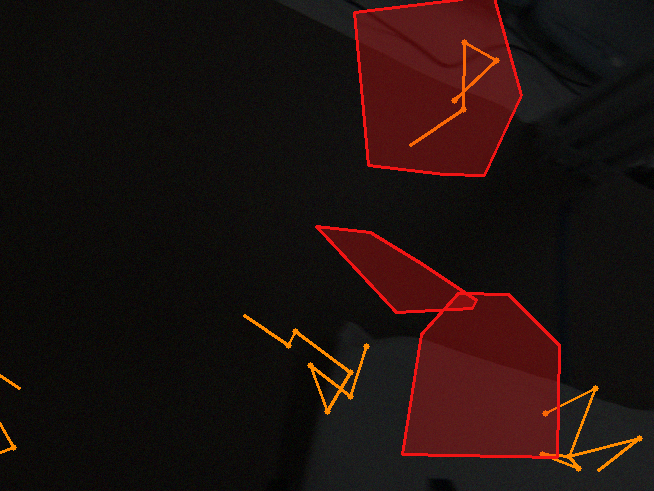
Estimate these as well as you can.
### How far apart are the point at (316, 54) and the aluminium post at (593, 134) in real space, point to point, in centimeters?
Somewhere around 19.6 cm.

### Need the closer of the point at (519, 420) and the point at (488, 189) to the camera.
Pretty sure it's the point at (519, 420).

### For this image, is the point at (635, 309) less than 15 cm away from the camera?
no

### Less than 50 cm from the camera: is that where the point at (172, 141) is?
yes

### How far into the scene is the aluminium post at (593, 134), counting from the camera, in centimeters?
That's 32.5 cm.

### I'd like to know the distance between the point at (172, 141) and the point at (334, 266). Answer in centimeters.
About 10.8 cm, straight-line.

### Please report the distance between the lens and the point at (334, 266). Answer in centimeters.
It's 26.3 cm away.

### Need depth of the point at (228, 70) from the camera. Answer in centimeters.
It's roughly 27.3 cm from the lens.

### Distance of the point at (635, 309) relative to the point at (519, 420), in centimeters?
15.0 cm or so.

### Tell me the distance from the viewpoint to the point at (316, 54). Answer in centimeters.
30.3 cm or so.

